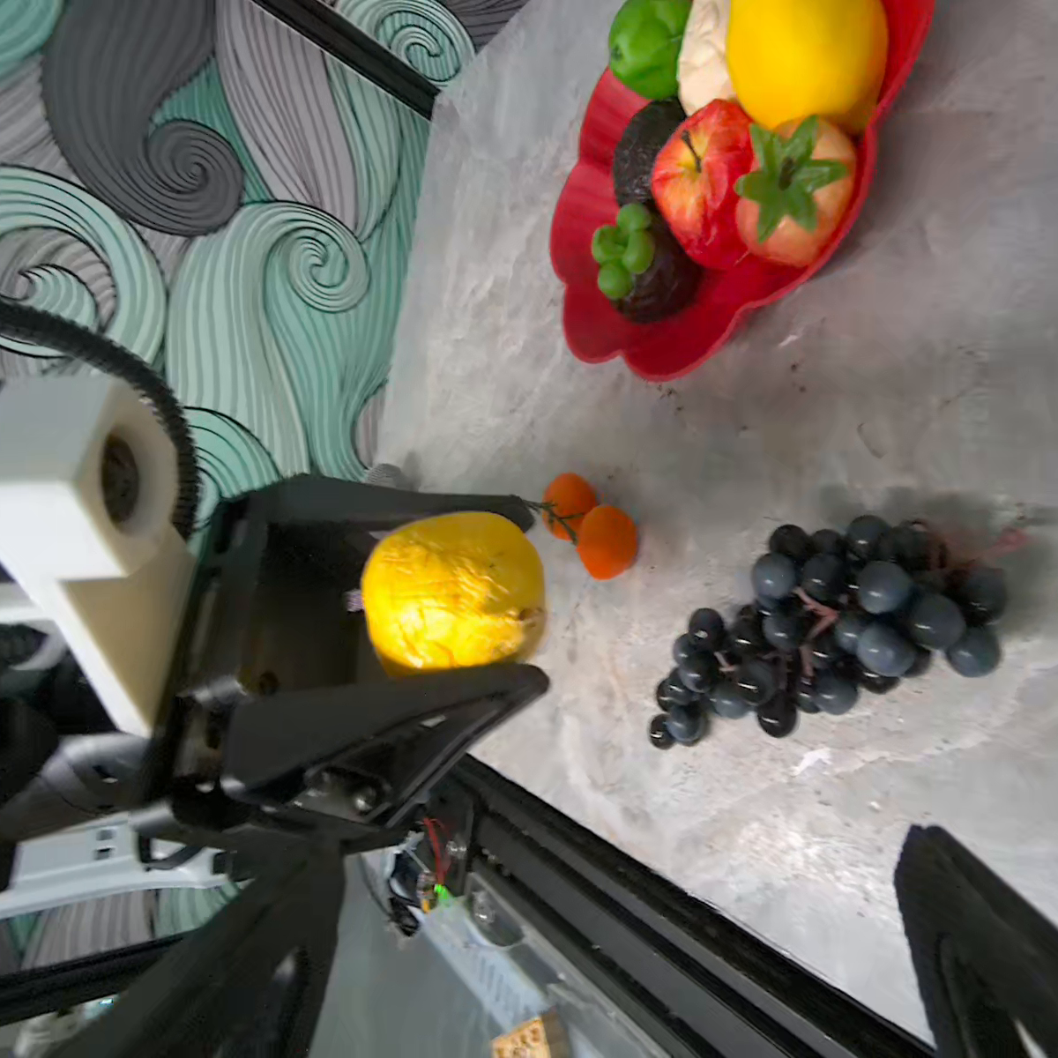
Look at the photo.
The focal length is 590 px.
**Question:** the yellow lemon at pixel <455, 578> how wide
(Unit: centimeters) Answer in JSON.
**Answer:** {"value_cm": 5}

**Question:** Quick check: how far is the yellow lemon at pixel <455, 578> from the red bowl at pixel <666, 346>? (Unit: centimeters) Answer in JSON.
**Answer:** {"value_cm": 23}

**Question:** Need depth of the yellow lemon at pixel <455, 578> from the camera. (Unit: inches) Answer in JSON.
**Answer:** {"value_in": 6}

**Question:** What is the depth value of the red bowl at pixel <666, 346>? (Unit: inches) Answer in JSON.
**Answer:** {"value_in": 14}

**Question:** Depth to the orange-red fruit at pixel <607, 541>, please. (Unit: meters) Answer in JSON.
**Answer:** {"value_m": 0.36}

